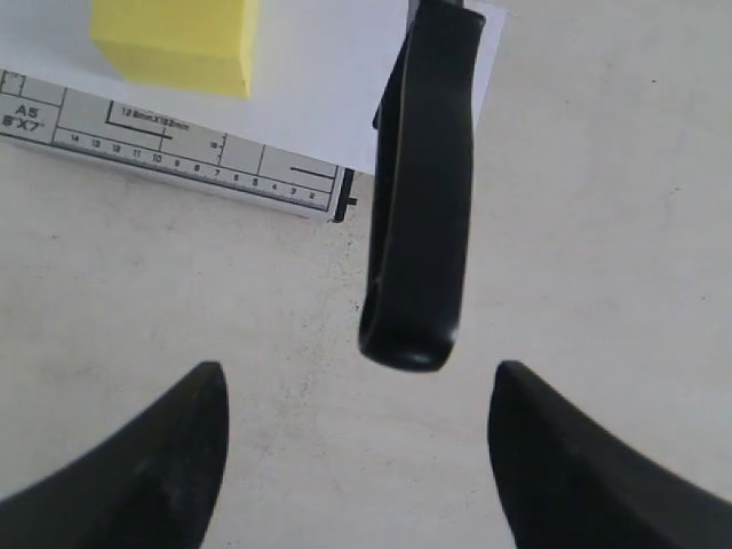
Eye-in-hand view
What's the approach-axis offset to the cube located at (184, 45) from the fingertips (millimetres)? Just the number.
144
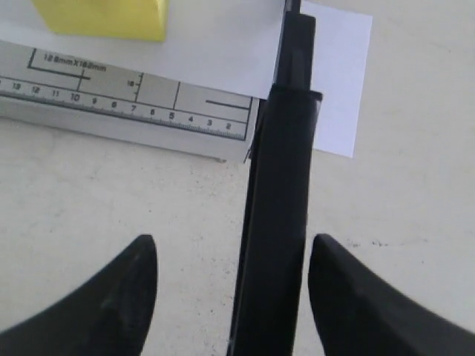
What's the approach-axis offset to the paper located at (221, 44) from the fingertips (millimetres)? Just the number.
111
